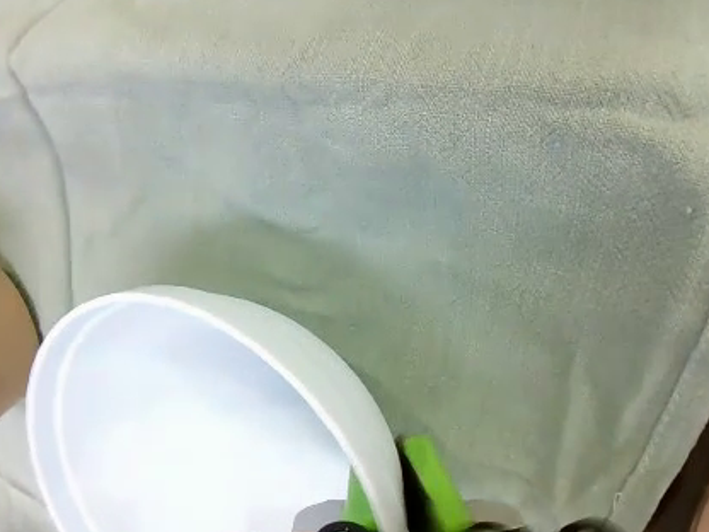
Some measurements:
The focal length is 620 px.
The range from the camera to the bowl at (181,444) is 7 in.
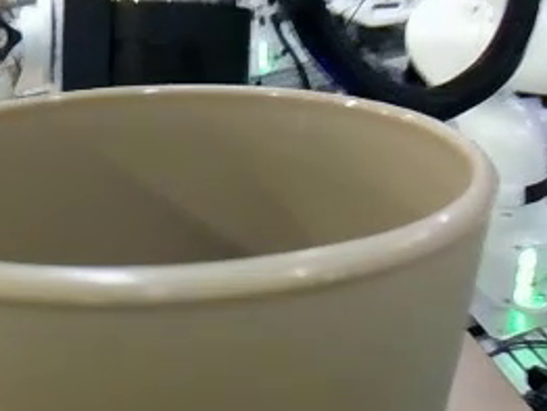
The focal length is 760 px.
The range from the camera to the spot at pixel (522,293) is 38 in.
